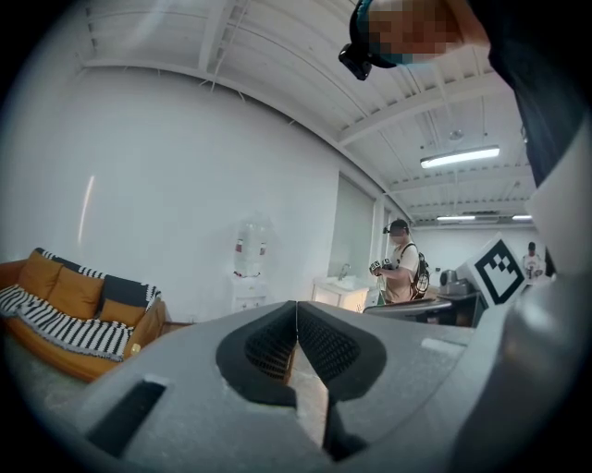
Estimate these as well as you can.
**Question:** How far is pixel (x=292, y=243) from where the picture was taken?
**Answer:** 1.539 m.

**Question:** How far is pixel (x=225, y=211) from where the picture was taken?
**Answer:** 1.156 m.

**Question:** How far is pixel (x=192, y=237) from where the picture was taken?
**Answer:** 1.007 m.

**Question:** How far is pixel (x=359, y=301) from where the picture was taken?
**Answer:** 1.496 m.

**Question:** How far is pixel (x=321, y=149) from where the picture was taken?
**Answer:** 1.830 m.

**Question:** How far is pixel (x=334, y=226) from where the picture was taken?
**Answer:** 2.129 m.

